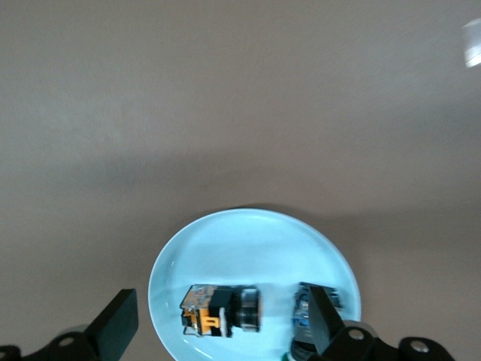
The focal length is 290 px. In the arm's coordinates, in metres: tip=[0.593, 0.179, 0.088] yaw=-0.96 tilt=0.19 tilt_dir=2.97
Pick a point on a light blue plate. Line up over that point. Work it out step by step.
Light blue plate: pixel (267, 250)
Going straight down, the gripper lands at: (245, 231)
Gap right in the image ≈ 0.020 m
Gap up in the image ≈ -0.017 m
Image right, in the arm's axes = (cos(yaw), sin(yaw)) = (cos(-0.96), sin(-0.96)) = (0.574, -0.819)
Image up, in the arm's axes = (-sin(yaw), cos(yaw)) = (0.819, 0.574)
Move = gap right × image right + gap up × image up = 0.020 × (0.574, -0.819) + (-0.017) × (0.819, 0.574) = (-0.002, -0.026) m
Target = tip + move = (0.593, 0.179) + (-0.002, -0.026) = (0.591, 0.153) m
Length of the move = √((-0.002)² + (-0.026)²) = 0.026 m
Lined up before moving (within 0.02 m)? 0.026 ≥ 0.02, so no
